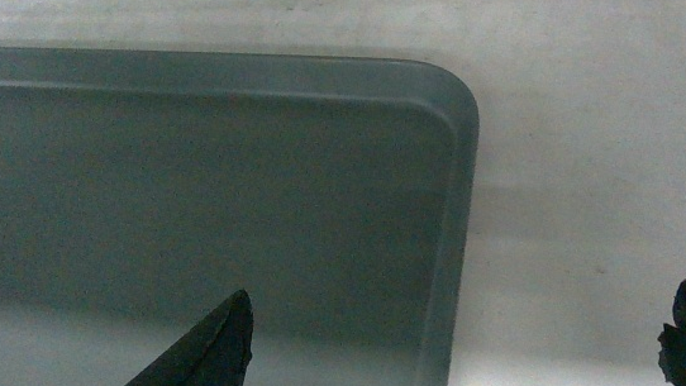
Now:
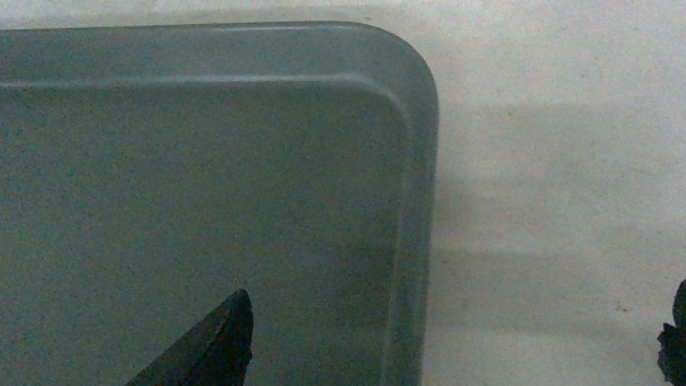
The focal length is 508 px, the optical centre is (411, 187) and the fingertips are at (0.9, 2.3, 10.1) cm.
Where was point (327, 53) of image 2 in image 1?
[398, 82]
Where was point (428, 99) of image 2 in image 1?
[470, 120]
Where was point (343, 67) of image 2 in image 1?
[409, 93]
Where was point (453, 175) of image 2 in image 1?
[483, 180]
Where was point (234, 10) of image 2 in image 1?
[324, 46]
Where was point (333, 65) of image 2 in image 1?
[401, 91]
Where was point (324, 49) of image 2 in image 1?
[396, 80]
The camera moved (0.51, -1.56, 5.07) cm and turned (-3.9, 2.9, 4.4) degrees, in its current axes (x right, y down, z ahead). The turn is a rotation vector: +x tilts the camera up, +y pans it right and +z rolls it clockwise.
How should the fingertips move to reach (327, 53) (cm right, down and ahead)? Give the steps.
Same point in image 1: (398, 82)
Lens distortion: small
Corrected for the turn = (398, 82) rotated by (3.9, -2.9, -4.4) degrees = (362, 47)
Shift in x = 362 - 327 = 35 px
Pixels from centre = 362 - 411 = -49 px
Depth = (focal length · move right - pixels from centre · move ahead) / shift = (508 · 0.51 - (-49) · 5.07) / 35 = (259.08 - (-248.43)) / 35 = 507.51 / 35 = 14.5 cm
Right of the camera = (x - centre x) · depth / focal length = (327 - 411) · 14.5 / 508 = -2.4 cm
Down from the camera = (y - centre y) · depth / focal length = (53 - 187) · 14.5 / 508 = -3.8 cm
From the fingertips = (right, down, depth) - fingertips = (-2.4, -3.8, 14.5) - (0.9, 2.3, 10.1) = (-3.3, -6.1, 4.4) cm
Is that point where the fingertips would close? no
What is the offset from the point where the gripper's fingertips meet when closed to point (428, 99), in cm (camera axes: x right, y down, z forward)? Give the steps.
Same point in image 1: (470, 120)
Lens distortion: small
Corrected for the turn = (470, 120) rotated by (3.9, -2.9, -4.4) degrees = (438, 81)
Shift in y = 81 - 99 = -18 px
Pixels from centre = 81 - 187 = -106 px
Depth = (focal length · move down - pixels from centre · move ahead) / shift = (508 · (-1.56) - (-106) · 5.07) / (-18) = (-792.48 - (-537.42)) / (-18) = -255.06 / (-18) = 14.2 cm
Right of the camera = (x - centre x) · depth / focal length = (428 - 411) · 14.2 / 508 = 0.5 cm
Down from the camera = (y - centre y) · depth / focal length = (99 - 187) · 14.2 / 508 = -2.5 cm
From the fingertips = (right, down, depth) - fingertips = (0.5, -2.5, 14.2) - (0.9, 2.3, 10.1) = (-0.4, -4.8, 4.1) cm
Is that point where the fingertips would close? no
